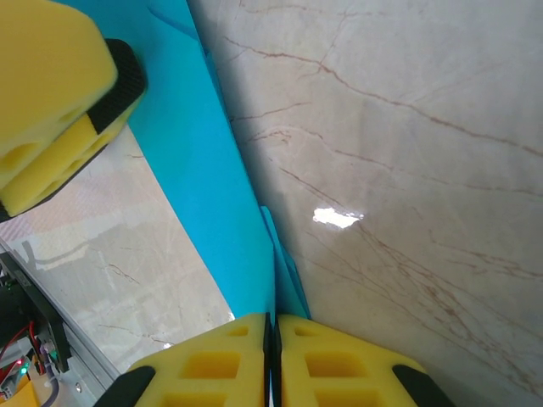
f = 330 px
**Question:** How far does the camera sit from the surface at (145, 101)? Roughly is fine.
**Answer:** roughly 0.10 m

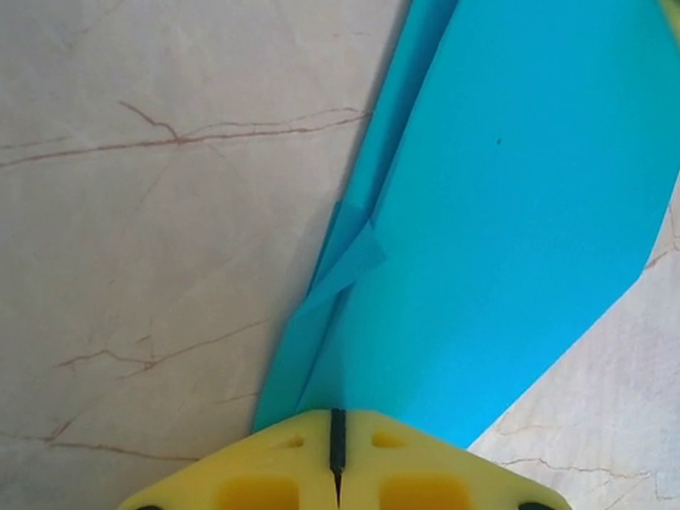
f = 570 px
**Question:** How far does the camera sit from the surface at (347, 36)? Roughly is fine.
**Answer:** roughly 0.07 m

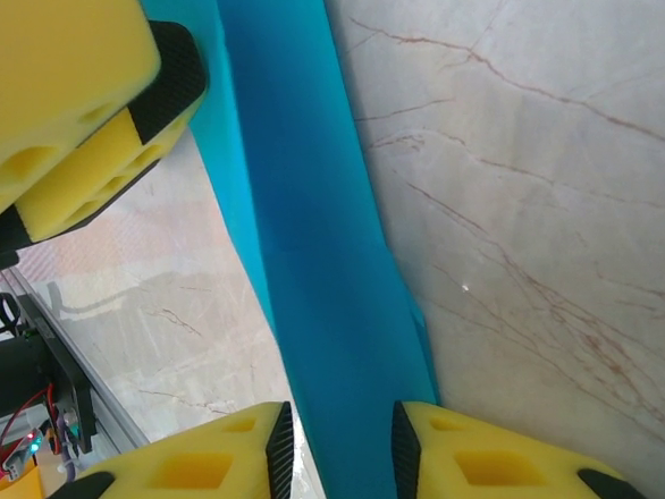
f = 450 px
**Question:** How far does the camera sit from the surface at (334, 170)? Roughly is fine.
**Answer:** roughly 0.09 m

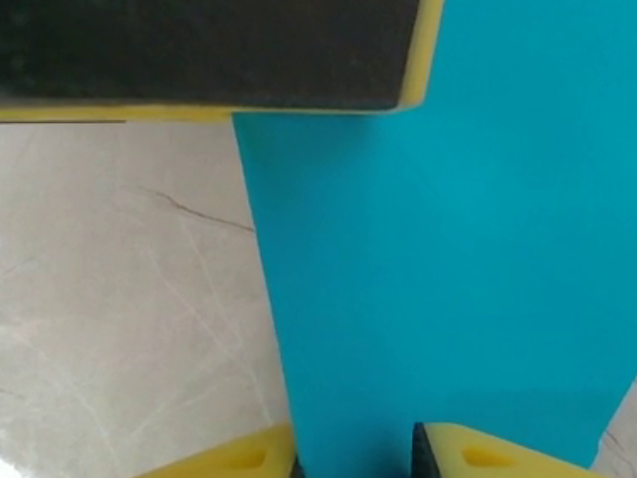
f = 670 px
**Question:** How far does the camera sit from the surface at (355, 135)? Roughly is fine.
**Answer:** roughly 0.12 m

